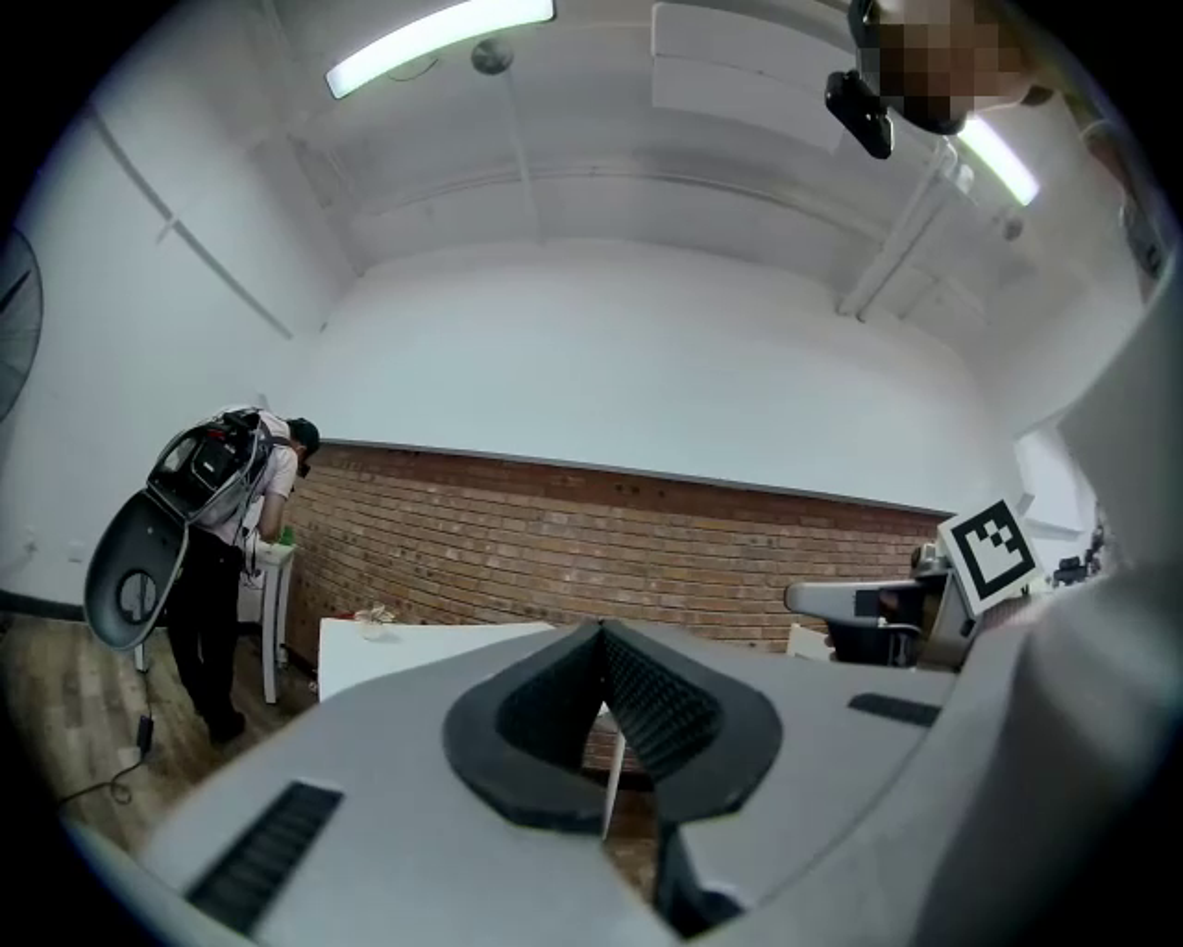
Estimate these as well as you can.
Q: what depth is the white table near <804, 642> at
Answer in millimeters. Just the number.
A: 773
